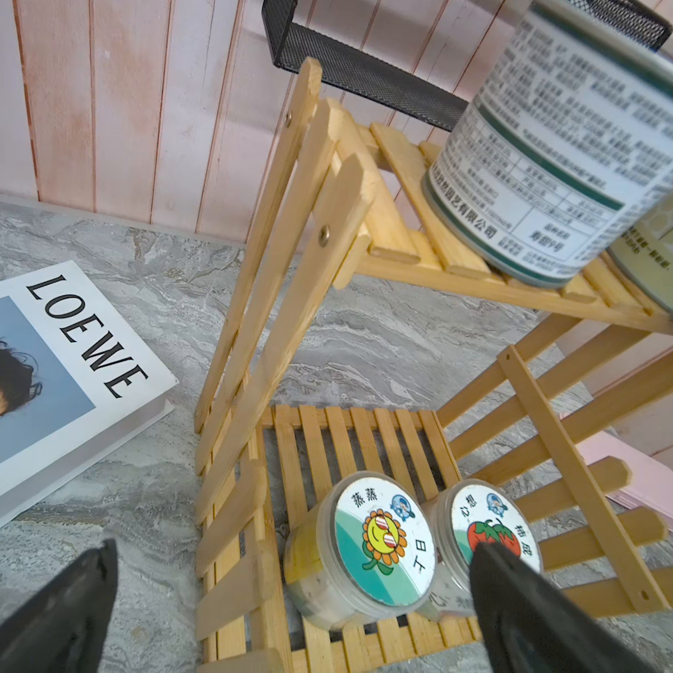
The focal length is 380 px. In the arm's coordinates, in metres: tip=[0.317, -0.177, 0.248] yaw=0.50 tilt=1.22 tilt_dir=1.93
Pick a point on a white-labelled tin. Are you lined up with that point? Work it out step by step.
White-labelled tin: at (585, 127)
Where the gripper would land if it went straight down: (177, 651)
Gap right in the image ≈ 0.057 m
Gap up in the image ≈ 0.088 m
Image right, in the arm's axes = (cos(yaw), sin(yaw)) = (cos(0.50), sin(0.50)) = (0.878, 0.479)
Image up, in the arm's axes = (-sin(yaw), cos(yaw)) = (-0.479, 0.878)
Move = gap right · image right + gap up · image up = 0.057 · (0.878, 0.479) + 0.088 · (-0.479, 0.878) = (0.008, 0.105) m
New position = tip + move = (0.317, -0.177) + (0.008, 0.105) = (0.325, -0.072) m
Length of the move = √(0.008² + 0.105²) = 0.105 m
Lined up (within 0.02 m)? 0.105 ≥ 0.02, so no
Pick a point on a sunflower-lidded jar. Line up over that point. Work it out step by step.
Sunflower-lidded jar: at (360, 559)
Where the gripper would land if it went straight down: (177, 651)
Gap right in the image ≈ 0.089 m
Gap up in the image ≈ 0.036 m
Image right, in the arm's axes = (cos(yaw), sin(yaw)) = (cos(0.50), sin(0.50)) = (0.878, 0.479)
Image up, in the arm's axes = (-sin(yaw), cos(yaw)) = (-0.479, 0.878)
Move = gap right · image right + gap up · image up = 0.089 · (0.878, 0.479) + 0.036 · (-0.479, 0.878) = (0.061, 0.074) m
New position = tip + move = (0.317, -0.177) + (0.061, 0.074) = (0.378, -0.103) m
Length of the move = √(0.061² + 0.074²) = 0.096 m
Lined up to begin with (within 0.02 m)? 0.096 ≥ 0.02, so no
